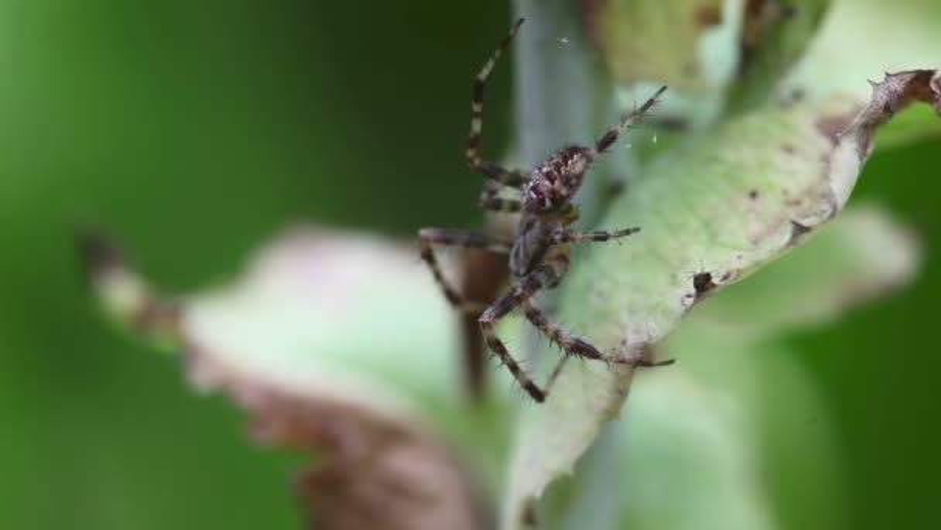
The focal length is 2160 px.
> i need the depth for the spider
It's roughly 13 cm from the lens.
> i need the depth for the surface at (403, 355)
It's roughly 15 cm from the lens.
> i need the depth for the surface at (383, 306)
It's roughly 15 cm from the lens.
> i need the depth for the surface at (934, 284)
It's roughly 15 cm from the lens.
